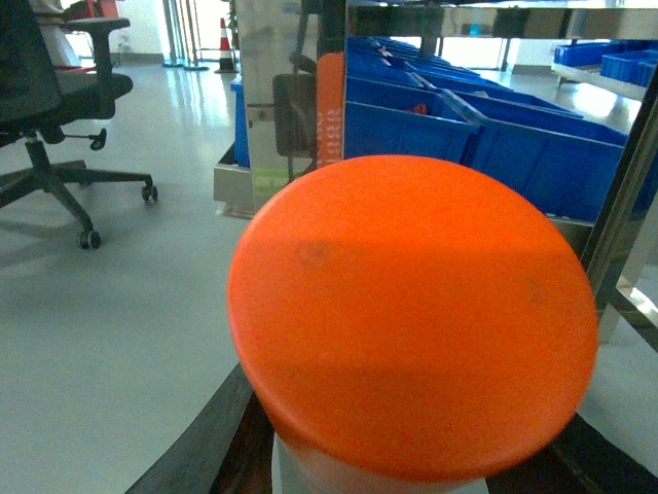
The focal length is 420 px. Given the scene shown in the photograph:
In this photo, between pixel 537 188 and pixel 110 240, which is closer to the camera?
pixel 537 188

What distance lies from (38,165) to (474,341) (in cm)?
166.6

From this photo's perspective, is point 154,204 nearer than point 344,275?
No

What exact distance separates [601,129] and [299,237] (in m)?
1.293

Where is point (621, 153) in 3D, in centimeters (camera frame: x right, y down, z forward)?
(52.9, -19.0, 76.3)

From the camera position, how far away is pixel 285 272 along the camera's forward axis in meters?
0.067

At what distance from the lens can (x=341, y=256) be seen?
67 millimetres

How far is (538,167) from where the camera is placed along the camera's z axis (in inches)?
33.70

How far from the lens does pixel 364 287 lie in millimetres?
66

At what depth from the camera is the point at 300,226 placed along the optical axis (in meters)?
0.069

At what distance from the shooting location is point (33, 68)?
107.2 centimetres

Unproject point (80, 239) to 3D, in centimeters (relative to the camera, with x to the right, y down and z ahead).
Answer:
(-76.7, -5.1, 124.0)

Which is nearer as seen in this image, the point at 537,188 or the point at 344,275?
the point at 344,275

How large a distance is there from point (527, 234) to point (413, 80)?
1.394 meters

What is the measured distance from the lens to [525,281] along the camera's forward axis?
0.221 ft

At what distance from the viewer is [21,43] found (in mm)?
1038

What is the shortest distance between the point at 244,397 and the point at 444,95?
1106mm

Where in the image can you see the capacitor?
(410, 309)

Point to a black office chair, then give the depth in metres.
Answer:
(61, 94), 1.125 metres
